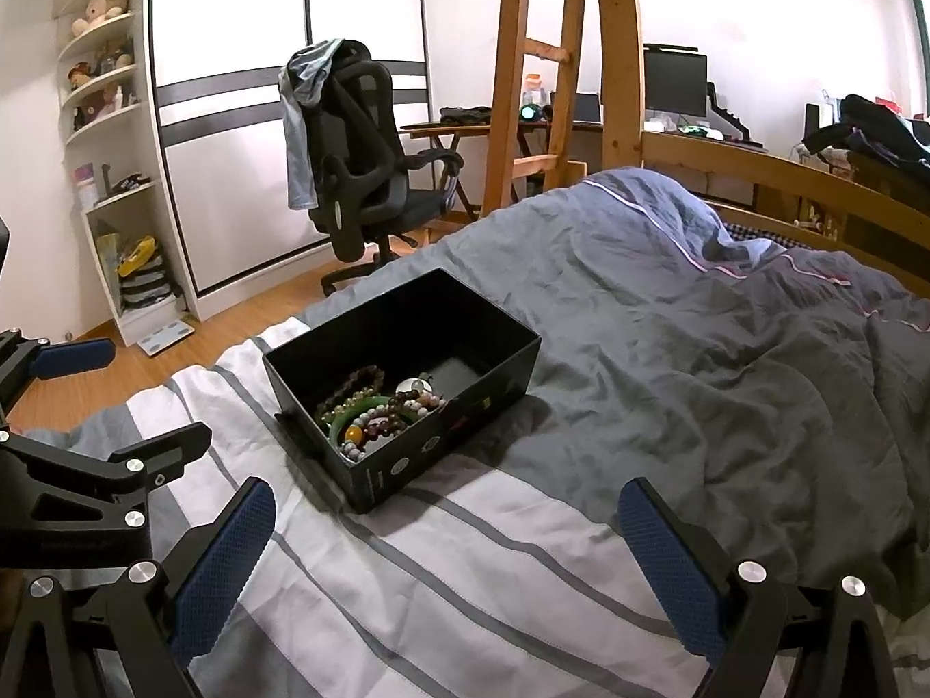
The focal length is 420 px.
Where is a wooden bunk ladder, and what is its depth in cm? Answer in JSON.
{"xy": [503, 167], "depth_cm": 75.2}
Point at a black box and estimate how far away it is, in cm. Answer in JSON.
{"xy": [431, 324], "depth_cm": 38.8}
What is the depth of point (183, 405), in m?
0.286
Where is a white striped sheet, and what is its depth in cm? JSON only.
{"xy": [302, 608], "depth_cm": 19.1}
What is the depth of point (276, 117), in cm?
175.3
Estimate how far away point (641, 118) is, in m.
0.783
